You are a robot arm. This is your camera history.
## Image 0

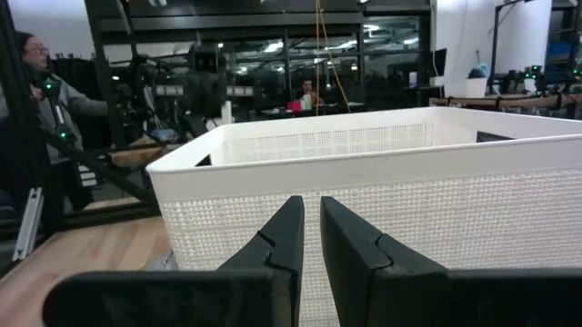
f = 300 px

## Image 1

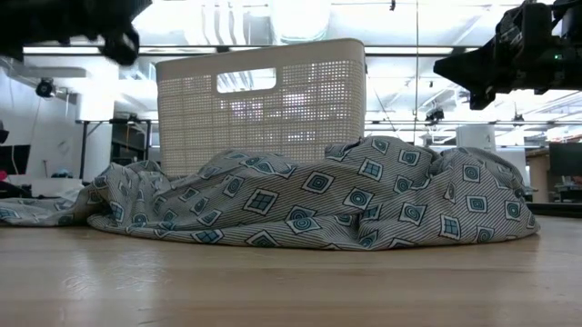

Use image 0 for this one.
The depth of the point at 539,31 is 3.50 m.
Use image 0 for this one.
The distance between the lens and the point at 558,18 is 3.56 m.
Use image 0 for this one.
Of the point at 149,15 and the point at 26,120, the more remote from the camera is the point at 149,15.
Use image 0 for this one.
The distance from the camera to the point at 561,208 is 0.21 m.
